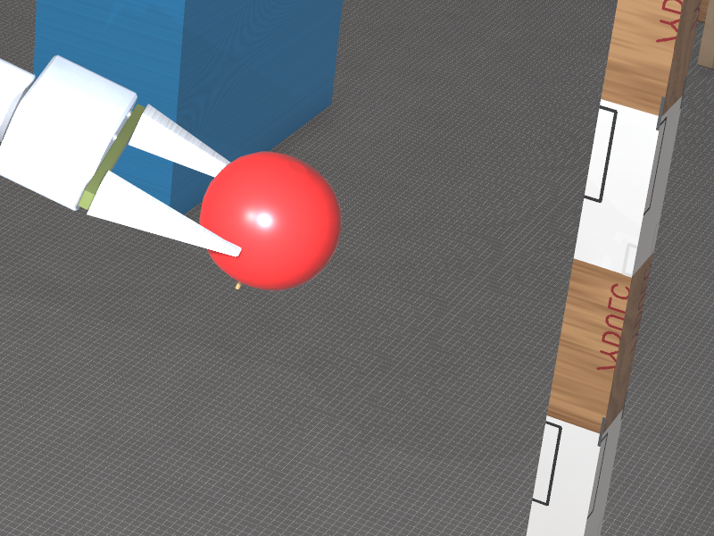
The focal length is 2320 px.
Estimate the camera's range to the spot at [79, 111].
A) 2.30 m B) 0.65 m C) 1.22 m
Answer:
C
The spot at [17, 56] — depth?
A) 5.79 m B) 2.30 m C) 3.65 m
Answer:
C
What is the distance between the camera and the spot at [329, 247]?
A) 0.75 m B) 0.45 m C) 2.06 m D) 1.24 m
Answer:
D
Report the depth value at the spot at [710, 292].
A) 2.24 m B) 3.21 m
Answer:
B
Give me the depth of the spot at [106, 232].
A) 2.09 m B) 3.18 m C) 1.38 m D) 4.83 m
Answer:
B
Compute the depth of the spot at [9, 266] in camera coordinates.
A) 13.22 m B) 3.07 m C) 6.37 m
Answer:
B
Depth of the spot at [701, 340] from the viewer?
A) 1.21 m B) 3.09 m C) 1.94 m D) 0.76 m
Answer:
B
